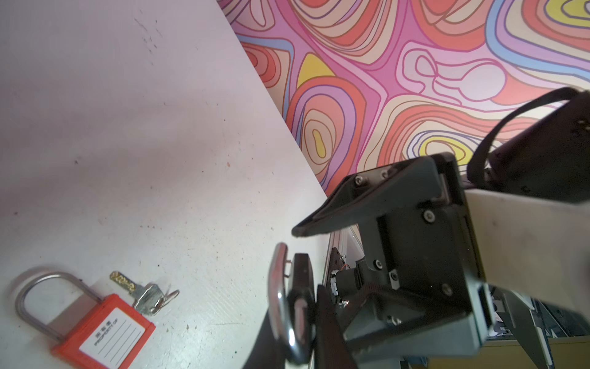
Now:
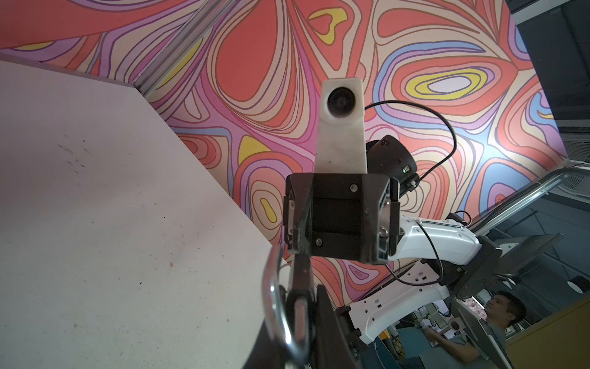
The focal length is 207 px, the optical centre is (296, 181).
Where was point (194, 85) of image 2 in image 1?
out of view
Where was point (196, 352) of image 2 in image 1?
[244, 244]
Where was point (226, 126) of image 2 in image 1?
[291, 39]
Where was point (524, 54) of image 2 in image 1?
out of view
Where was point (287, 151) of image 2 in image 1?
[354, 79]
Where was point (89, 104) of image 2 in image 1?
out of view
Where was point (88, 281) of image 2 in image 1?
[162, 154]
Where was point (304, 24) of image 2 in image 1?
out of view
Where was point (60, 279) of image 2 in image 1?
[140, 145]
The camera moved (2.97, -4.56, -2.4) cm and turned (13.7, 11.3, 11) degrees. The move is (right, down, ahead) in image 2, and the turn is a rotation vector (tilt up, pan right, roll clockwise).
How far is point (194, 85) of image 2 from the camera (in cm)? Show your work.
Match in image 1: out of view, so can't triangulate
Estimated depth: about 63.2 cm
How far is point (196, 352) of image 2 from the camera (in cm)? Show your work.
Match in image 1: (244, 244)
Lens distortion: small, but non-square pixels can throw off triangulation
Estimated depth: about 29.2 cm
